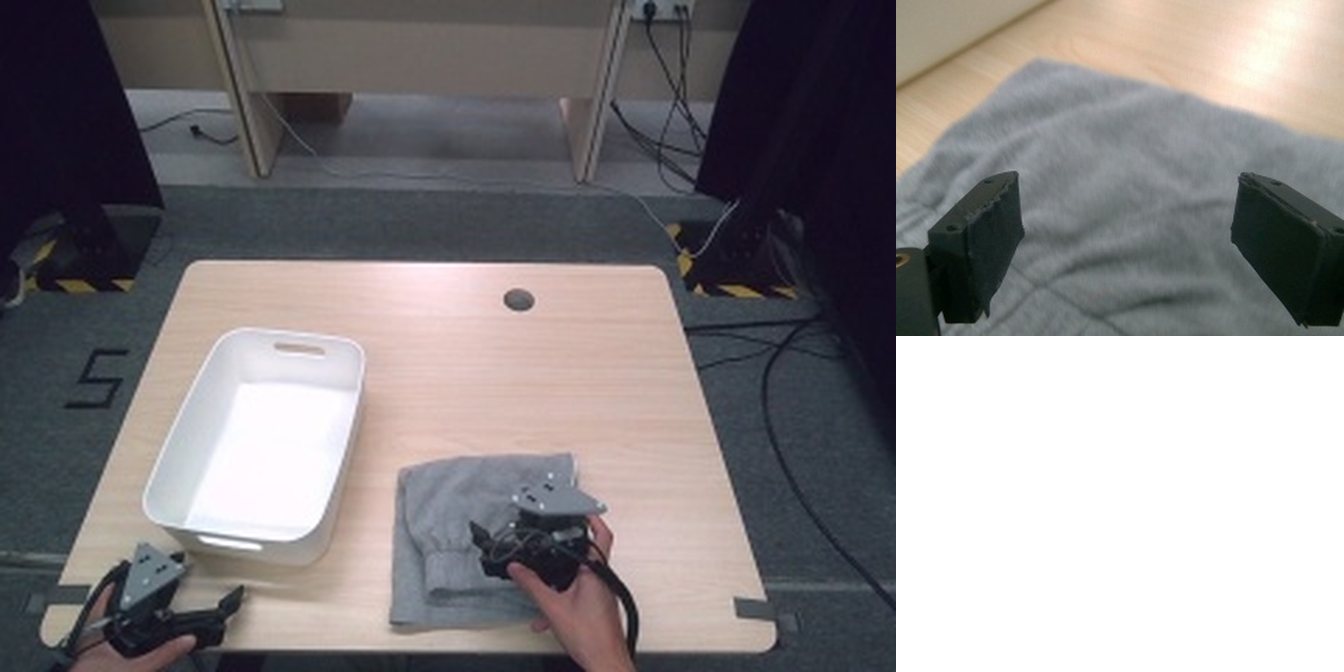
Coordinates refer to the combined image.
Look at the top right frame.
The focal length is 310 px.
Judging from the image, how far is point (1079, 118) from the fabric seen at (1118, 189)?
=> 2.2 inches.
Judging from the image, how far is point (1259, 216) from point (1154, 208)?
=> 3.0 inches.
Judging from the image, how far is point (1305, 259) from point (1212, 94)?
=> 6.0 inches.
Judging from the image, how far is point (1148, 266) from point (1099, 79)?
=> 4.8 inches.
What's the depth to the fabric seen at (1118, 189)?
=> 6.4 inches.
Depth of point (1079, 118) from the viewer?
=> 7.4 inches.
i need the depth for point (1148, 266)
=> 5.6 inches.
Give the depth of point (1212, 94) relative to the camera.
=> 8.0 inches.
